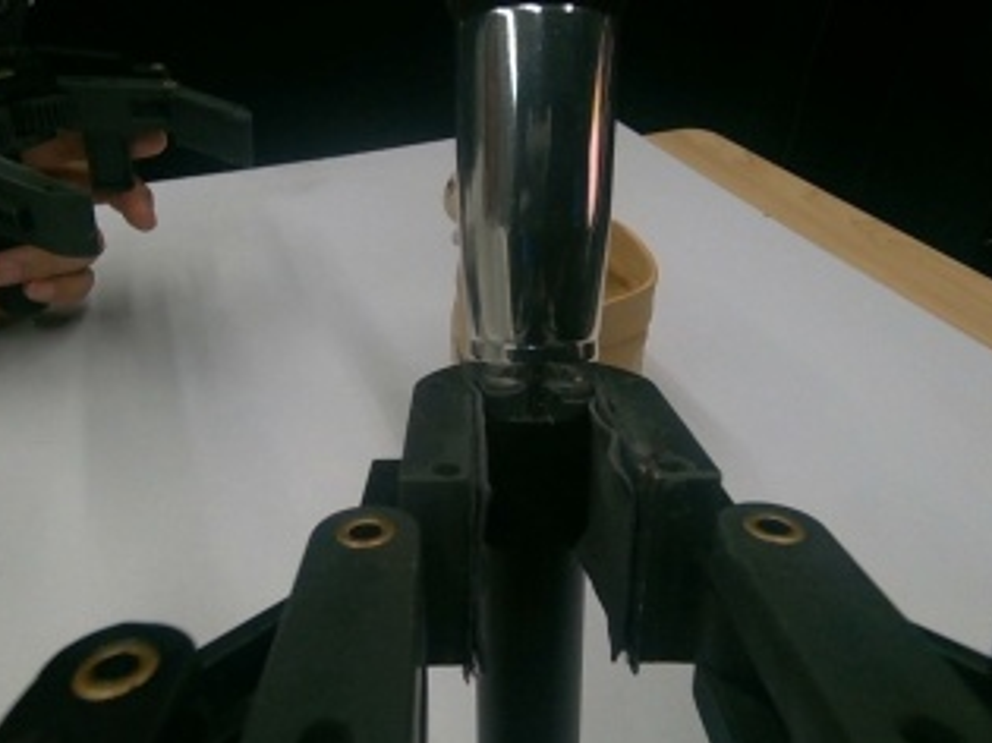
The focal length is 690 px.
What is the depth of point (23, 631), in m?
0.21
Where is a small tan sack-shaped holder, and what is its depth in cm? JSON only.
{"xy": [631, 262], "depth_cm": 26.0}
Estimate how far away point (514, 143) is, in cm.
7.9
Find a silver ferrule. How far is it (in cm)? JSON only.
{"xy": [533, 48], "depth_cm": 7.9}
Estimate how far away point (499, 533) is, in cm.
8.5
